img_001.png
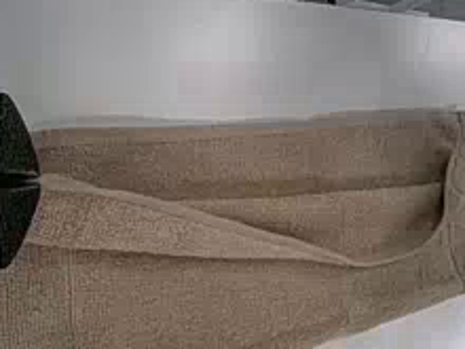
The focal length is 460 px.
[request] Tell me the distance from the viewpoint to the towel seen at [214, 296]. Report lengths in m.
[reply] 0.276 m.
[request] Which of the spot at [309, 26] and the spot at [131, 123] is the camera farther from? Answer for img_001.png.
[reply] The spot at [309, 26].
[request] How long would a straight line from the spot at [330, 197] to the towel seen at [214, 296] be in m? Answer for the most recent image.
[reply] 0.119 m.
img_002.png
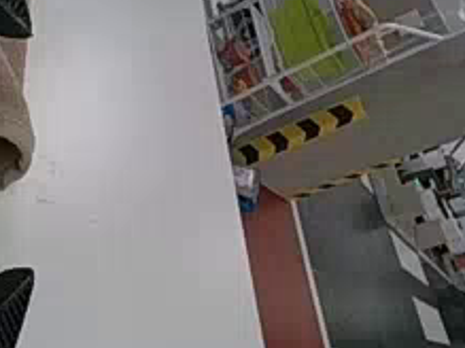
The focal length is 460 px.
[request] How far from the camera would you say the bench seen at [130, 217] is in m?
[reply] 0.433 m.
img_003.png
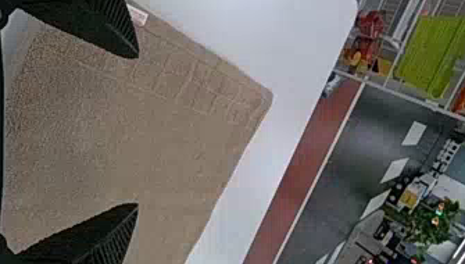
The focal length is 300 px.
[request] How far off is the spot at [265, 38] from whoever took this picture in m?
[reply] 0.408 m.
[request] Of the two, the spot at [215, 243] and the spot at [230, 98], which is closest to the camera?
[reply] The spot at [230, 98].
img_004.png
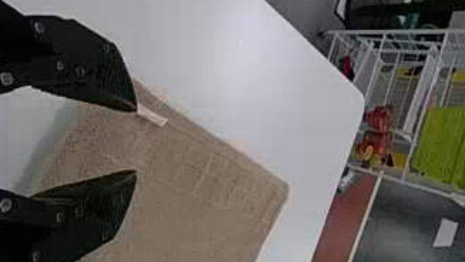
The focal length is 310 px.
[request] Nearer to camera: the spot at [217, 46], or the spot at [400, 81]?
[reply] The spot at [217, 46].
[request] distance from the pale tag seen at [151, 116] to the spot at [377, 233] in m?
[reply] 3.531 m.
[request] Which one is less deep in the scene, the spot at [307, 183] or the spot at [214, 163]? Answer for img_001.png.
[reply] The spot at [214, 163].
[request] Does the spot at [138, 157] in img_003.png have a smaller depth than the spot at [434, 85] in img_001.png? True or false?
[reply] True.
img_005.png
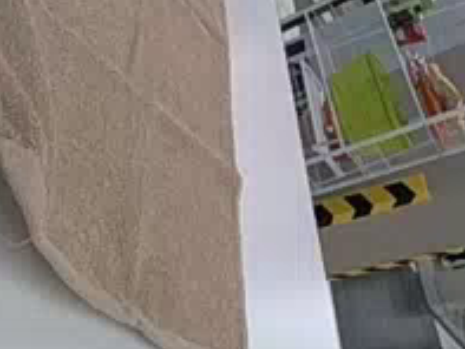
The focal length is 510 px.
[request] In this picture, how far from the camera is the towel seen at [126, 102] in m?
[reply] 0.391 m.
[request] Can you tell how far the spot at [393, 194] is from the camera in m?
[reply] 2.454 m.
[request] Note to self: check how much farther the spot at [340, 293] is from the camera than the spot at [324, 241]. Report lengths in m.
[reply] 0.812 m.
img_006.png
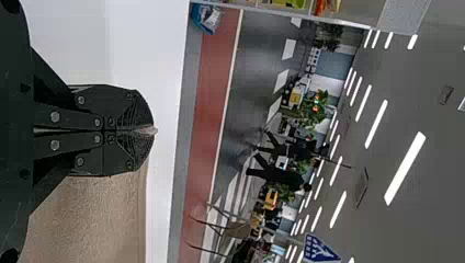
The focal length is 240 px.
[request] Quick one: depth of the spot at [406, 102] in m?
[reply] 4.450 m.
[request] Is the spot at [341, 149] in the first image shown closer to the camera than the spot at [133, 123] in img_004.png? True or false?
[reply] False.
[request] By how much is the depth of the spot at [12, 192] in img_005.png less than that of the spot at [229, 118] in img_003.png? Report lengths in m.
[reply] 0.164 m.
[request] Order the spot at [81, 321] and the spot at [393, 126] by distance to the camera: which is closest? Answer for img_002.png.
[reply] The spot at [81, 321].
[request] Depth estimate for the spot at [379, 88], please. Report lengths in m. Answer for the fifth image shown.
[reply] 1.904 m.
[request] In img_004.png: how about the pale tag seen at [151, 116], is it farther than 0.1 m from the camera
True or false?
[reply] True.
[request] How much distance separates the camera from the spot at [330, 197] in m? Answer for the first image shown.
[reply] 0.341 m.
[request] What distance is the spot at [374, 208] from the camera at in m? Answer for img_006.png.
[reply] 4.330 m.
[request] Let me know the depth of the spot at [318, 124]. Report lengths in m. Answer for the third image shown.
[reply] 2.643 m.
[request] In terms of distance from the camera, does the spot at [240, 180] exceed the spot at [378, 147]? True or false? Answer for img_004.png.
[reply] False.
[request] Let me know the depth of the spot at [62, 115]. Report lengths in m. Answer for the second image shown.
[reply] 0.401 m.
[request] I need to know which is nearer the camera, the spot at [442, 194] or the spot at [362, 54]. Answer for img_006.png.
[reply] The spot at [442, 194].
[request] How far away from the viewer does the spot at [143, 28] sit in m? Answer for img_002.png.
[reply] 0.594 m.
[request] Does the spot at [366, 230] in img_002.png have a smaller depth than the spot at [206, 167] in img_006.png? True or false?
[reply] False.
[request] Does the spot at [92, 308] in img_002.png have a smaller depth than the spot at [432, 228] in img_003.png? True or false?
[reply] True.
